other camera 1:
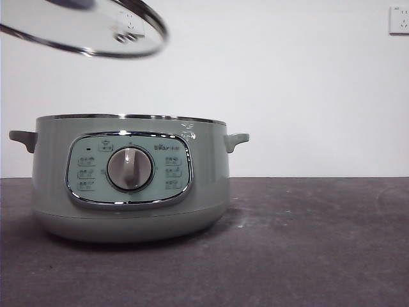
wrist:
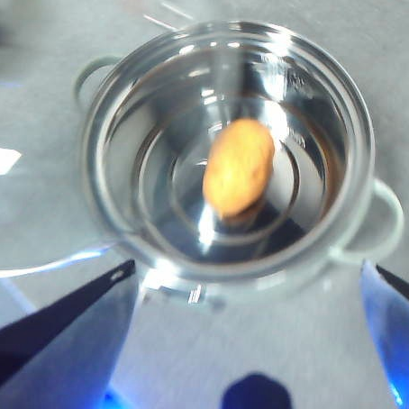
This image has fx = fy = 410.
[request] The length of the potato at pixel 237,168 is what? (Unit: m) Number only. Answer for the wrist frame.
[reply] 0.093
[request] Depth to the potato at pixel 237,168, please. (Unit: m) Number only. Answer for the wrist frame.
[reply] 0.344
